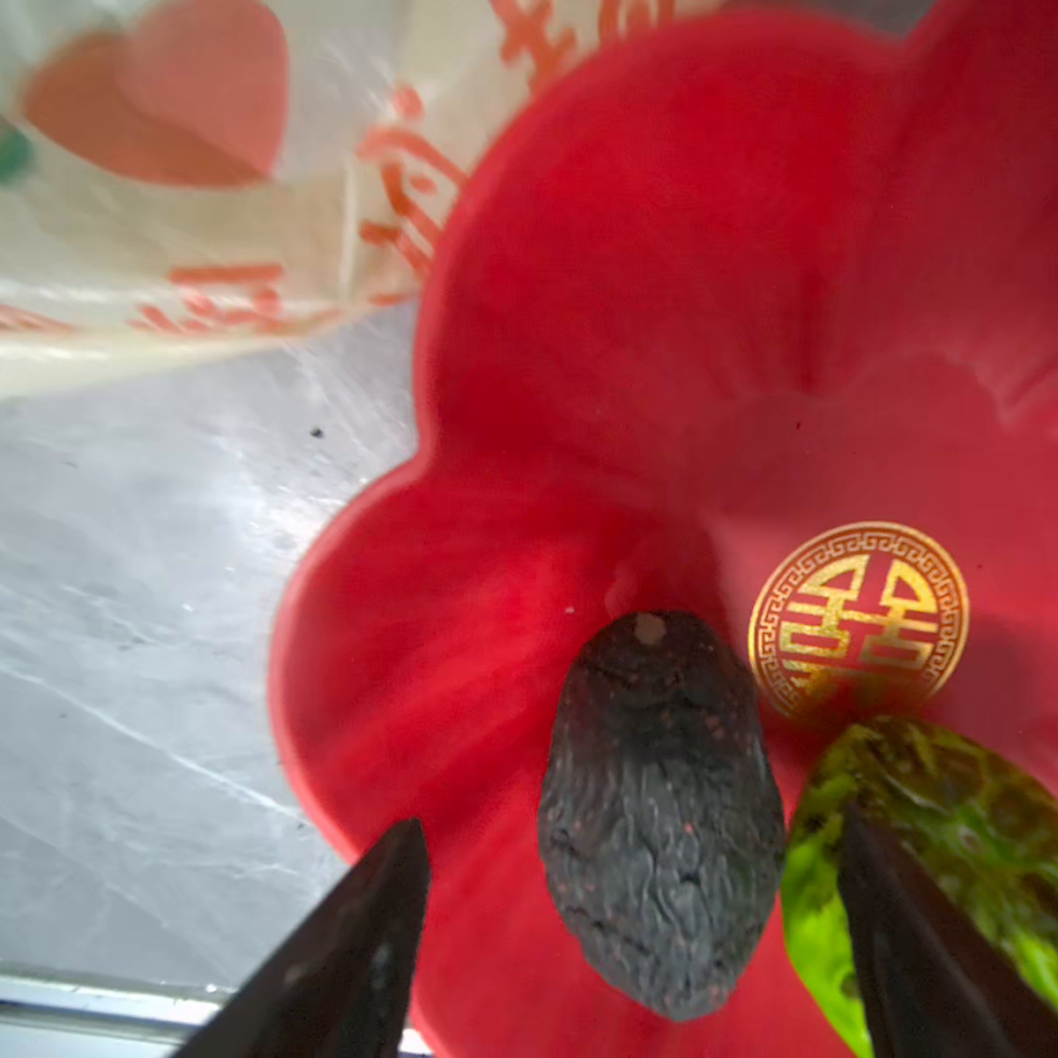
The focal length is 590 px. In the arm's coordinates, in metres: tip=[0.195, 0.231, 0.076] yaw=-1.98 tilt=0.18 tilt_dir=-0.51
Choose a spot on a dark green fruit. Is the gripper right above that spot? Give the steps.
Dark green fruit: at (659, 806)
Spot straight below the gripper: (618, 764)
Gap right in the picture ≈ 0.007 m
Gap up in the picture ≈ -0.007 m
Picture right, in the arm's axes = (cos(yaw), sin(yaw)) = (cos(-1.98), sin(-1.98)) = (-0.398, -0.917)
Picture up, in the arm's axes = (-sin(yaw), cos(yaw)) = (0.917, -0.398)
Move = gap right × picture right + gap up × picture up = 0.007 × (-0.398, -0.917) + (-0.007) × (0.917, -0.398) = (-0.009, -0.004) m
Target = tip + move = (0.195, 0.231) + (-0.009, -0.004) = (0.186, 0.227) m
Distance to move = √((-0.009)² + (-0.004)²) = 0.010 m
Lined up (within 0.02 m)? 0.010 < 0.02, so yes
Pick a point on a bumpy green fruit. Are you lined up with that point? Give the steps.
Bumpy green fruit: at (1000, 843)
Spot straight below the gripper: (618, 764)
Gap right in the picture ≈ 0.080 m
Gap up in the picture ≈ -0.020 m
Picture right, in the arm's axes = (cos(yaw), sin(yaw)) = (cos(-1.98), sin(-1.98)) = (-0.398, -0.917)
Picture up, in the arm's axes = (-sin(yaw), cos(yaw)) = (0.917, -0.398)
Move = gap right × picture right + gap up × picture up = 0.080 × (-0.398, -0.917) + (-0.020) × (0.917, -0.398) = (-0.050, -0.065) m
Target = tip + move = (0.195, 0.231) + (-0.050, -0.065) = (0.145, 0.166) m
Distance to move = √((-0.050)² + (-0.065)²) = 0.082 m
Lined up (within 0.02 m)? 0.082 ≥ 0.02, so no
